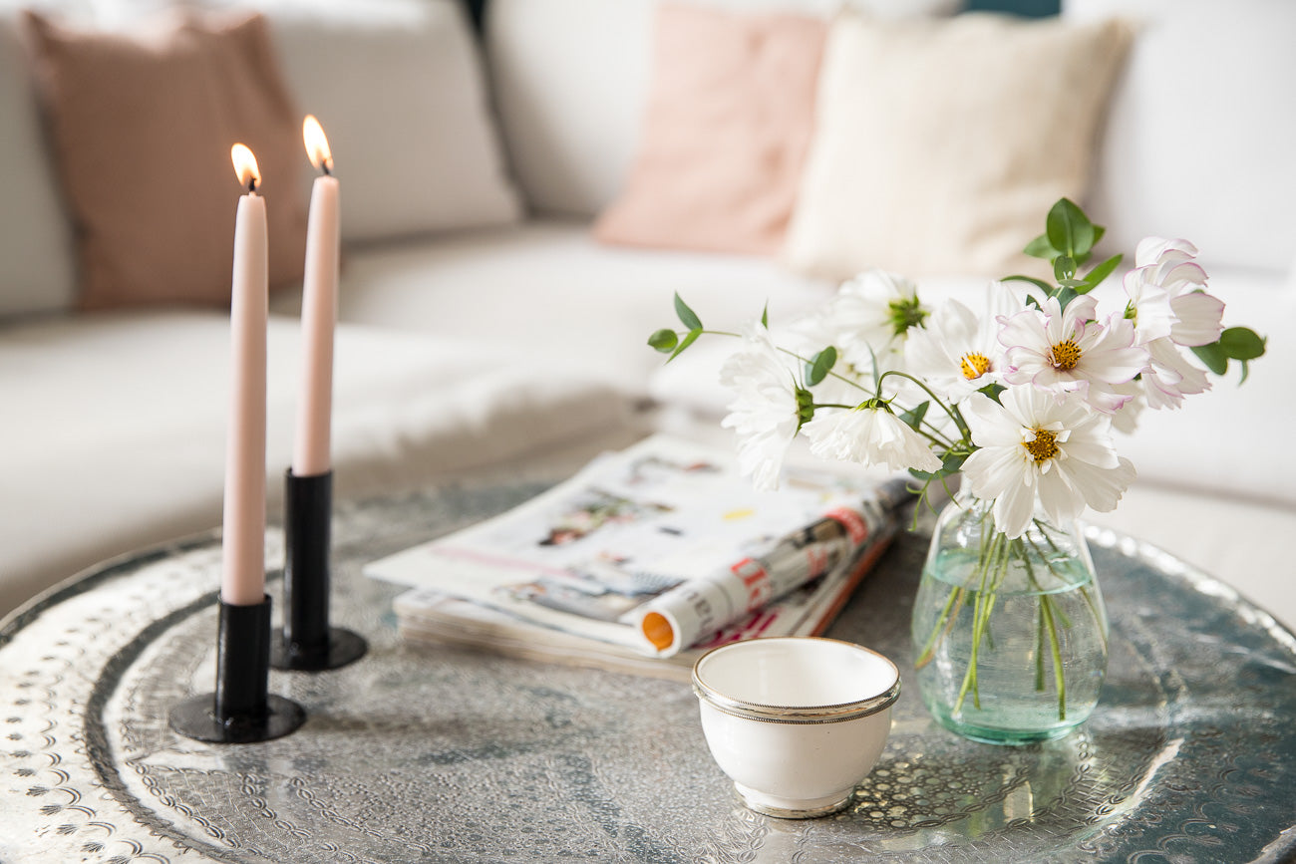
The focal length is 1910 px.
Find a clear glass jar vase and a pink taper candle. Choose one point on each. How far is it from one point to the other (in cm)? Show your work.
Clear glass jar vase: at (1009, 629), depth: about 103.4 cm
Pink taper candle: at (247, 401), depth: about 100.7 cm
Offset across the image: about 42.4 cm
Depth offset = 103.4 - 100.7 = 2.7 cm
Straight-line distance = sqrt(offset across the image^2 + depth offset^2) = sqrt(42.4^2 + 2.7^2) = 42.5 cm
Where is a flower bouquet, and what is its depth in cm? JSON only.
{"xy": [996, 436], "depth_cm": 95.1}
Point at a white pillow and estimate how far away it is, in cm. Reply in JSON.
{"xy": [947, 143], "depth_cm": 216.2}
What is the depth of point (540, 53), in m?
2.759
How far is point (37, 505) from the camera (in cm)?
139.3
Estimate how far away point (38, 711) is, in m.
1.060
